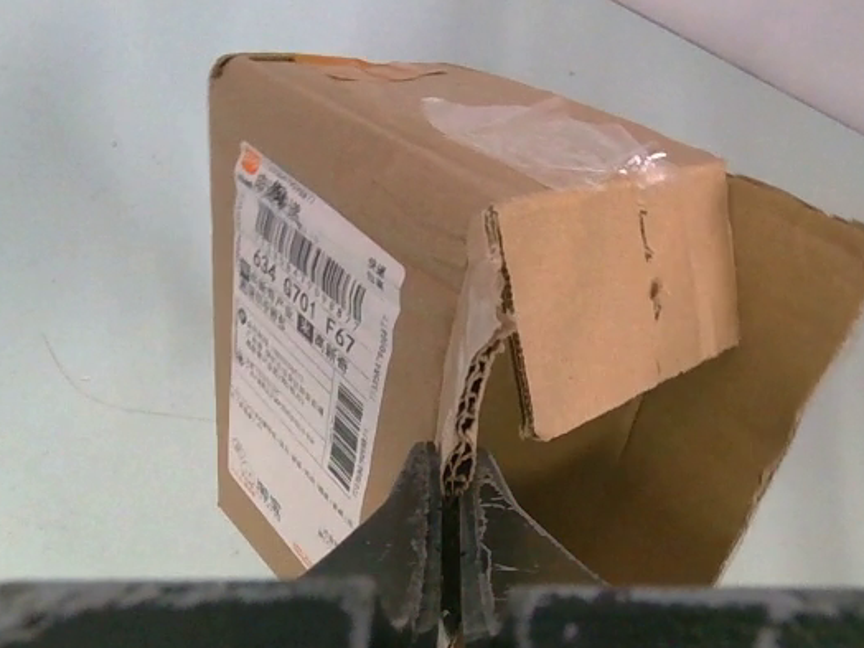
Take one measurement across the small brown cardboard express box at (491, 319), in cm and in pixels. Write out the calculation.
True size: about 17.2 cm
Opposite edges: (215, 314), (851, 327)
Size in pixels = sqrt((851 - 215)^2 + (327 - 314)^2) = 636 px
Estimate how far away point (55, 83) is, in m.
0.37
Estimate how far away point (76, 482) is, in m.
0.33
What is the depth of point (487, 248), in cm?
13.4
